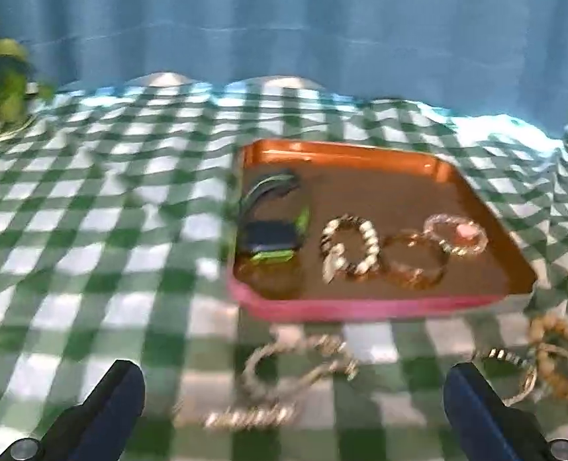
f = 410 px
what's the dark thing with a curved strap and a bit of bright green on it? it looks like a watch with a dark band.
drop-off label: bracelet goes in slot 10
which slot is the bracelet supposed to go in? slot 10
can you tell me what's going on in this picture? a tray with a watch and some bracelets in it sits on a green and white checked cloth, with more bracelets lying in front and a blue curtain behind.
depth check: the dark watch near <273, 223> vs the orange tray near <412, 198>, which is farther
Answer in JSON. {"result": "orange tray"}
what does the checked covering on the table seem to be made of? fabric
